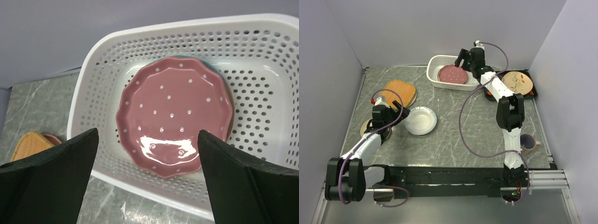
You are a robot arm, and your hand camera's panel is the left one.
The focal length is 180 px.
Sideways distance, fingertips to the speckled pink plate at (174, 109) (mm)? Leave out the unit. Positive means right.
40

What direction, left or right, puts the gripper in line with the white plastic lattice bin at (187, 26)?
right

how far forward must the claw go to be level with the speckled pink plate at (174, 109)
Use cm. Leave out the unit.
11.6

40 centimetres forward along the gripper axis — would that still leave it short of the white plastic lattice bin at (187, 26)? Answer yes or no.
No

